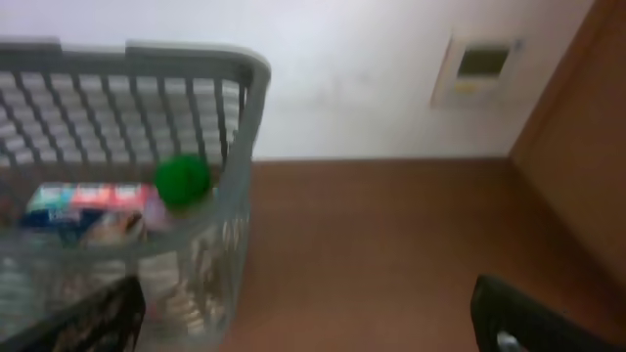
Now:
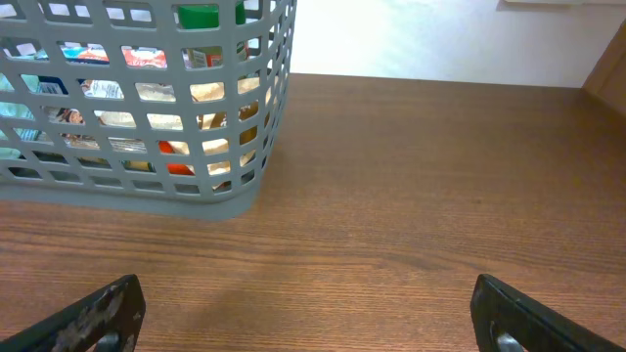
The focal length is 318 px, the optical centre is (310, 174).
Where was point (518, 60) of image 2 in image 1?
[450, 140]
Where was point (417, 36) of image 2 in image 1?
[362, 129]
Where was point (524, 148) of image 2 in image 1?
[448, 238]
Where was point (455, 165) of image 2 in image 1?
[389, 266]
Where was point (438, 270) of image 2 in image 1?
out of view
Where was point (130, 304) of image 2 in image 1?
on the gripper
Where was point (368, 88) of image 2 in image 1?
[323, 175]
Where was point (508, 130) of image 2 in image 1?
[437, 217]
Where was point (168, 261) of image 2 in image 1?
out of view
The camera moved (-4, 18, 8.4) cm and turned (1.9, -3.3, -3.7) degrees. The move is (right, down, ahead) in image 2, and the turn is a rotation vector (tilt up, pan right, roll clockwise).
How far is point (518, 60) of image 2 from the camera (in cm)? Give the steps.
In image 1: (450, 140)
Lens distortion: small
Without the rotation = (450, 140) rotated by (-1.9, 3.3, 3.7) degrees = (474, 160)
Parallax in y = 160 - 60 = 100 px
Pixels from centre = 160 - 174 = -14 px
Depth = (focal length * move down - pixels from centre * move ahead) / parallax = (318 * 18 - (-14) * 8.4) / 100 = (5724 - (-117.6)) / 100 = 5841.6 / 100 = 58.4 cm
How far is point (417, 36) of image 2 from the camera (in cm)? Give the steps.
In image 1: (362, 129)
Lens distortion: small
Without the rotation = (362, 129) rotated by (-1.9, 3.3, 3.7) degrees = (383, 143)
Parallax in y = 143 - 36 = 107 px
Pixels from centre = 143 - 174 = -31 px
Depth = (focal length * move down - pixels from centre * move ahead) / parallax = (318 * 18 - (-31) * 8.4) / 107 = (5724 - (-260.4)) / 107 = 5984.4 / 107 = 55.9 cm
